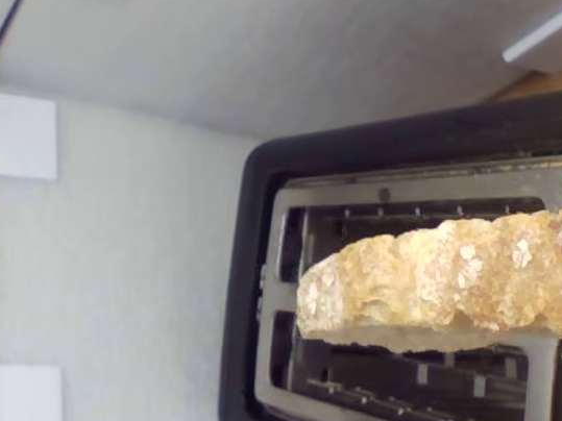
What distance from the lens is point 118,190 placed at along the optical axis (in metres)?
0.698

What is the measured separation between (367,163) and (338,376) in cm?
16.9

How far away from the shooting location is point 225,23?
0.645 meters

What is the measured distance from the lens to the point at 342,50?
0.699 m

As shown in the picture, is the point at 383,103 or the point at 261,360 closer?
the point at 261,360

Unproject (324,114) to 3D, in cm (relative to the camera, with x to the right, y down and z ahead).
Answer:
(4.3, -9.5, 78.7)

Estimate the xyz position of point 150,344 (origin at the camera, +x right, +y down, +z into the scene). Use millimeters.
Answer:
(-112, 115, 661)

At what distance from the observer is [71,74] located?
2.229 feet

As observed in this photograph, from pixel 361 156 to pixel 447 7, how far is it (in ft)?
0.650

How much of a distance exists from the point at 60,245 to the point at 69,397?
0.130 meters

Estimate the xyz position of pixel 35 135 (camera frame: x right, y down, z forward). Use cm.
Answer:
(-21.2, -6.6, 66.9)

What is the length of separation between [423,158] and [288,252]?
13.6 cm

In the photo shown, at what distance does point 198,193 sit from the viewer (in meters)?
0.744

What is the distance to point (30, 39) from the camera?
0.634 m

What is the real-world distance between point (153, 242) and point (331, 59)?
8.86 inches

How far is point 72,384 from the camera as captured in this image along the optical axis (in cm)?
61.1

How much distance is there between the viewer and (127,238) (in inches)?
27.00

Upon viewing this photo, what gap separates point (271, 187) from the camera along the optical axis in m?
0.610

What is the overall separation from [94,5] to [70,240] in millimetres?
192
